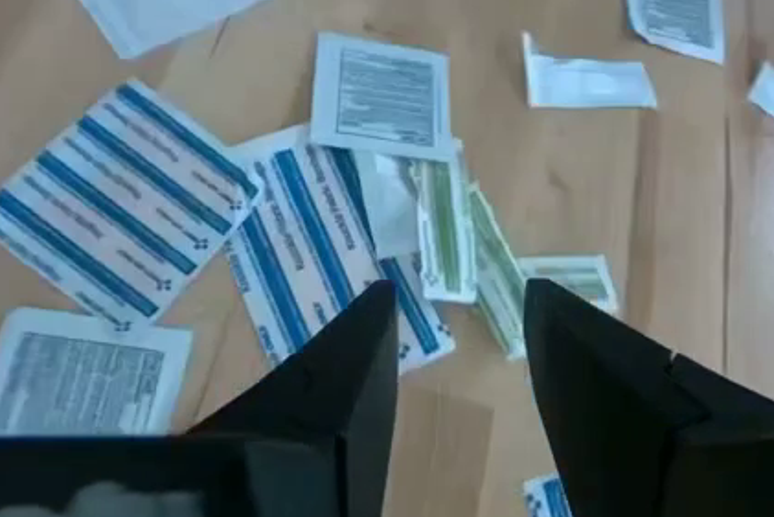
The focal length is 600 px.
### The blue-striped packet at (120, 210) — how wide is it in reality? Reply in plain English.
The breadth of the blue-striped packet at (120, 210) is about 5.9 cm.

